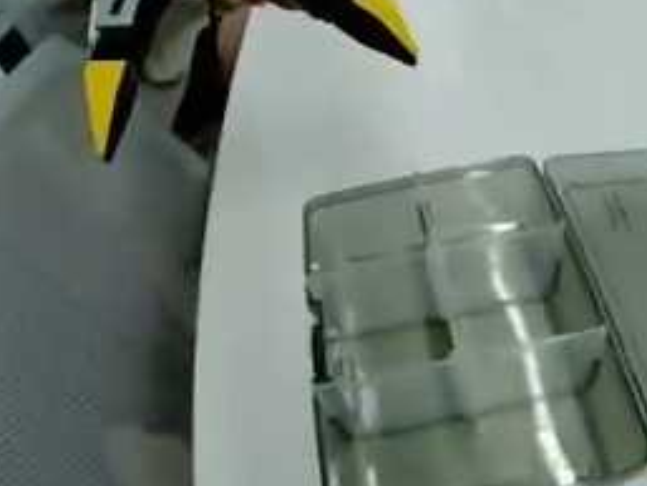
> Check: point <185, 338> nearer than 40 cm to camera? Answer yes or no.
Yes.
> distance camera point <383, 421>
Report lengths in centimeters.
21.8 cm, roughly.
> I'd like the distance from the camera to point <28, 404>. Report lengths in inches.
Roughly 8.8 in from the viewpoint.
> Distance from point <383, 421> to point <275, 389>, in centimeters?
I get 6.5 cm.
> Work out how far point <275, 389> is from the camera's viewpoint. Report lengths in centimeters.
25.9 cm.
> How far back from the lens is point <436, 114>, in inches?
Looks like 14.3 in.
